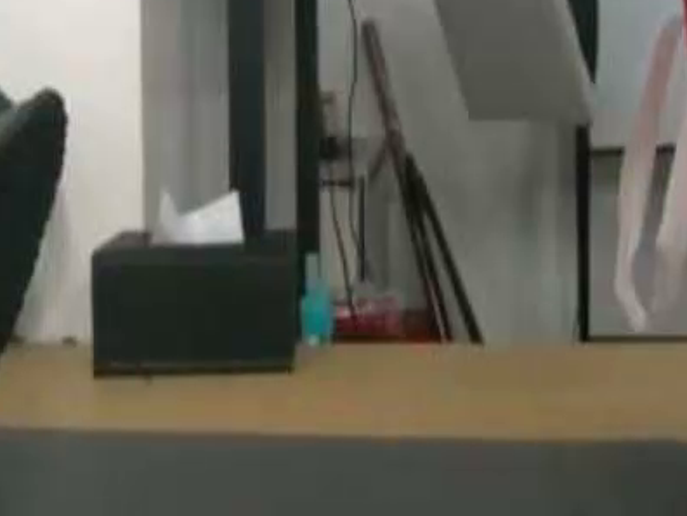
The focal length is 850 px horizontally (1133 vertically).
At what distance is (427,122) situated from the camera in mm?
3222

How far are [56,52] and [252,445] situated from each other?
458mm

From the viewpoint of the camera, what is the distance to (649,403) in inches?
30.26

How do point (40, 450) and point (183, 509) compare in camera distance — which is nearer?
point (183, 509)

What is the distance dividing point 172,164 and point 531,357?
46.6 centimetres

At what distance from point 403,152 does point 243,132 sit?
1.913 m

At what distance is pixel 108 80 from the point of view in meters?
0.946

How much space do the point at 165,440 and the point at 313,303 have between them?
1.780ft

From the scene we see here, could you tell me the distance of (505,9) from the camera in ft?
6.321

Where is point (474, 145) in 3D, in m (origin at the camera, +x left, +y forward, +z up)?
(-0.495, 3.212, 0.328)

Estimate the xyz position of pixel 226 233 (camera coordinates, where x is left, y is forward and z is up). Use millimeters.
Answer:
(125, 899, 21)

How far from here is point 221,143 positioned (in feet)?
4.101

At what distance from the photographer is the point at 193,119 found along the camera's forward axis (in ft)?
3.691

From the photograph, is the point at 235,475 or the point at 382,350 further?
the point at 382,350

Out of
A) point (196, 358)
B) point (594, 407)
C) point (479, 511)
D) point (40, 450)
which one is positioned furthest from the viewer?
point (196, 358)

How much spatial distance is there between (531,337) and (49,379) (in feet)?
8.585

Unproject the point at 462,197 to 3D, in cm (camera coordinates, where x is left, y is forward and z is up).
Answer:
(-45.1, 324.5, 18.1)

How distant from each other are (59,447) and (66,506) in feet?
0.351

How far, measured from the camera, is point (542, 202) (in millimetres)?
3201

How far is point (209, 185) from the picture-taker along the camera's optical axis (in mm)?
1203

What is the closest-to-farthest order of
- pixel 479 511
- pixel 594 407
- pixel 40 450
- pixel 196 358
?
pixel 479 511 < pixel 40 450 < pixel 594 407 < pixel 196 358

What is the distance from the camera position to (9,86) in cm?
95.9

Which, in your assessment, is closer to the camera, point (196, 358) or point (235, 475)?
point (235, 475)
